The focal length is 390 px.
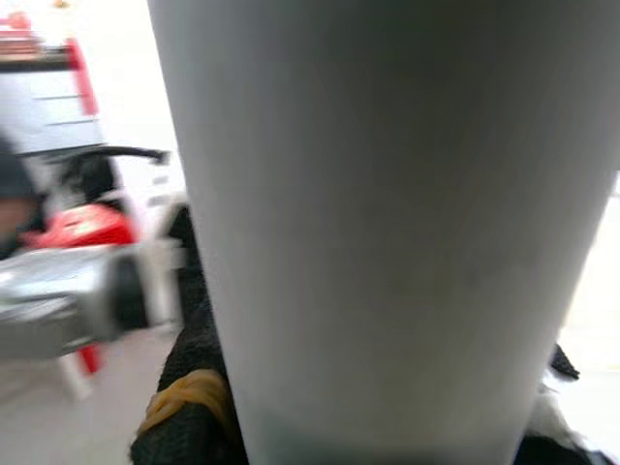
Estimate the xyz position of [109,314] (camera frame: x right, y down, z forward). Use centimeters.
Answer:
(-10.2, 4.2, 19.7)

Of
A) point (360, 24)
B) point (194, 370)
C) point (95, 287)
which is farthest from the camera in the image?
point (95, 287)

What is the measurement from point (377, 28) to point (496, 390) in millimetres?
42

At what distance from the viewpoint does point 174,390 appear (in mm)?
61

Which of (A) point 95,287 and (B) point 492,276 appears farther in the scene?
(A) point 95,287

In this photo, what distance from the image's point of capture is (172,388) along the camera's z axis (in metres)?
0.061

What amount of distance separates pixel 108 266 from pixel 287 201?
192 millimetres

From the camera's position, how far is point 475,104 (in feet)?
0.110

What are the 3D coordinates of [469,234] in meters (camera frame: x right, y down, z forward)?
(0.015, 0.000, 0.037)

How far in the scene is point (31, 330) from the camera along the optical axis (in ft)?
0.622

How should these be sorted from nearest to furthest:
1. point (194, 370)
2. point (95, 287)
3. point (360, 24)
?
point (360, 24), point (194, 370), point (95, 287)

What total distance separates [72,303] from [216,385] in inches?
6.39

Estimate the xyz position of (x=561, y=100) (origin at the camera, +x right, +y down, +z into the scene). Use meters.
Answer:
(0.021, -0.011, 0.034)

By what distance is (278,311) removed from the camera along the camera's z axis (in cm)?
5.2

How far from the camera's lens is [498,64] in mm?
33

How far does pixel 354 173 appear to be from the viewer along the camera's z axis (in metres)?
0.036

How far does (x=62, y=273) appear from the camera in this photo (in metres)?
0.193

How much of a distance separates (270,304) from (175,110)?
0.029 m

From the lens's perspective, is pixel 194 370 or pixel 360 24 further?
pixel 194 370

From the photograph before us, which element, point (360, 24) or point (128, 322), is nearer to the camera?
point (360, 24)

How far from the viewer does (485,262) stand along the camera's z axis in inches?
1.52

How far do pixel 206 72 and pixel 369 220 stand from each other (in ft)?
0.067
